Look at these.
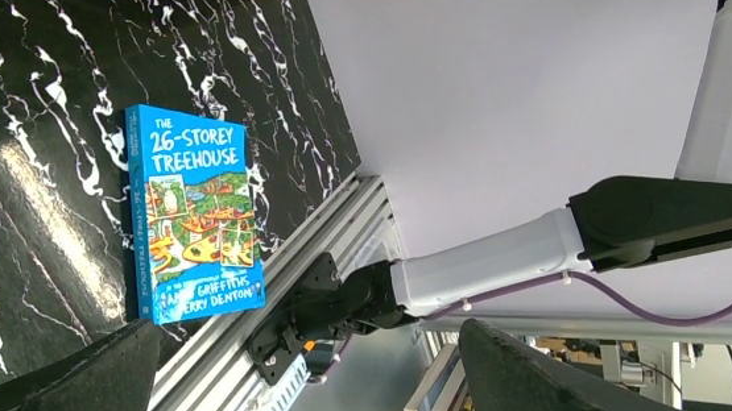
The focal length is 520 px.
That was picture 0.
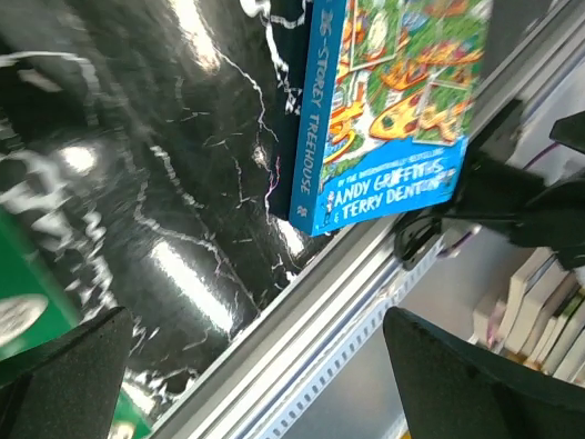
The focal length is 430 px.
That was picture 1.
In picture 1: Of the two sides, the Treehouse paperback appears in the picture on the right.
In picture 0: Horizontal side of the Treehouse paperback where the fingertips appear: right
